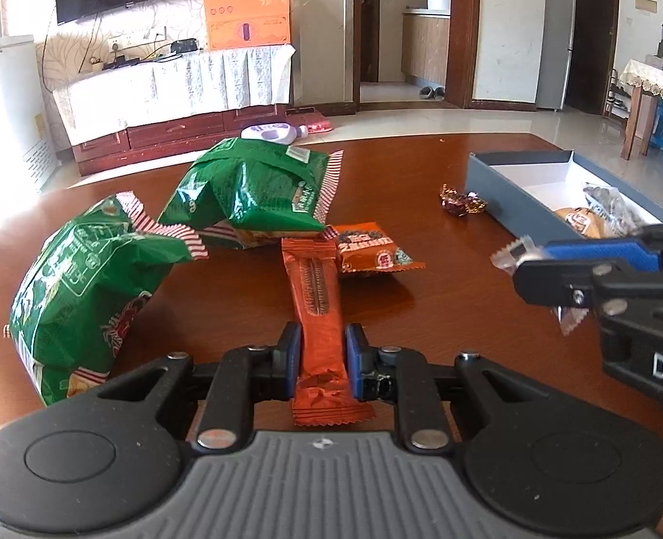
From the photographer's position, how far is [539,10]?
2019 millimetres

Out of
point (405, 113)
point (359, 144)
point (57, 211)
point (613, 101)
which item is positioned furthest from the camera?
point (613, 101)

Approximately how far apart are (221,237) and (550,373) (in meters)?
0.23

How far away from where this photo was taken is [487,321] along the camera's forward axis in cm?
19.9

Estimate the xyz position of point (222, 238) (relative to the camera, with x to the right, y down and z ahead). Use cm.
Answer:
(-7.6, -2.1, 24.0)

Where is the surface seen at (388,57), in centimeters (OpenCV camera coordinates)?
(58.9, -212.0, 311.6)

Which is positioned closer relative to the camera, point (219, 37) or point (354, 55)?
point (219, 37)

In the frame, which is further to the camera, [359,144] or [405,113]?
[405,113]

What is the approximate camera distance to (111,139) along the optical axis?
1.46 metres

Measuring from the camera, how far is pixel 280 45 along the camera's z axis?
4.698 feet

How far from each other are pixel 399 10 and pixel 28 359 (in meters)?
3.83

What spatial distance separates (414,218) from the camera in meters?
0.29

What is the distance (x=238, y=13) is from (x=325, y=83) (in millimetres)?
812

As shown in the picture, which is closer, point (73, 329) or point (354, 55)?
point (73, 329)

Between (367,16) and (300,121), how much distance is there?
76.85 inches

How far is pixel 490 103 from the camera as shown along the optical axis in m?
2.46

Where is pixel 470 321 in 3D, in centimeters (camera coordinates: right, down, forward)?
(8.3, 3.1, 20.0)

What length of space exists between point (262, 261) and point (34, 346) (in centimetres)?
15.9

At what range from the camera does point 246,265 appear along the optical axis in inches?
9.44

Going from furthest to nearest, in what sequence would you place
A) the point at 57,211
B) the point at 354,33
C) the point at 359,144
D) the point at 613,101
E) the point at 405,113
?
the point at 613,101 → the point at 405,113 → the point at 354,33 → the point at 359,144 → the point at 57,211

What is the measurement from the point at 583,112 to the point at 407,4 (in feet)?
7.41

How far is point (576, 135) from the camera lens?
2.12 meters

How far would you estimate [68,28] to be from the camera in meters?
1.24
